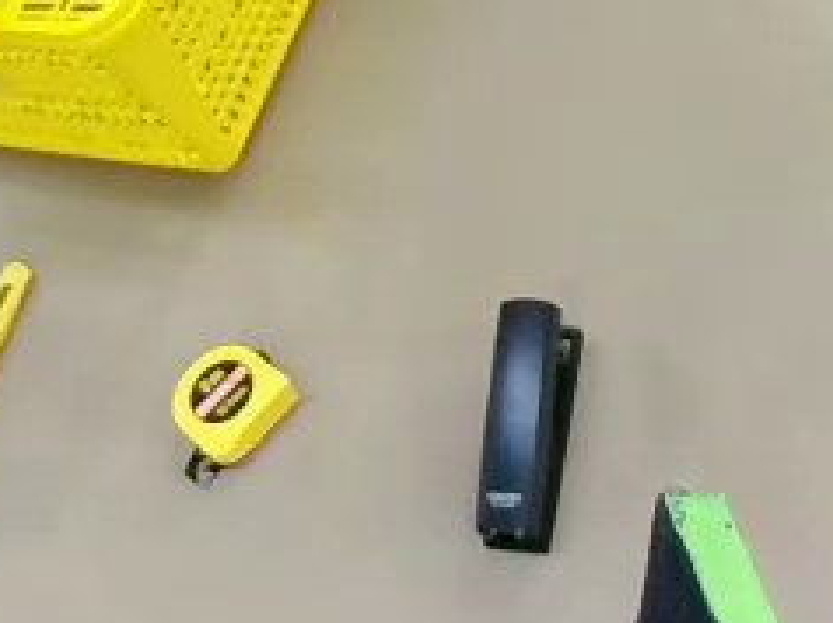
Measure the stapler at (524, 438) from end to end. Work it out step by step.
Real size ≈ 12.0 cm
Endpoints: (508, 551), (544, 302)
Apparent size = √((544 − 508)² + (551 − 302)²) = 252 px
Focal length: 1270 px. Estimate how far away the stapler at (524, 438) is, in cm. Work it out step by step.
Distance = focal length × real size / apparent size = 1270 × 12.0 / 252 = 60.5 cm
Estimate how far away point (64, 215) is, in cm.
83.8
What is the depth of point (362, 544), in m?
0.619
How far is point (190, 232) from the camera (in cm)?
78.2
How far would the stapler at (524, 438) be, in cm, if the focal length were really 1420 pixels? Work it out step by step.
Distance = focal length × real size / apparent size = 1420 × 12.0 / 252 = 67.6 cm
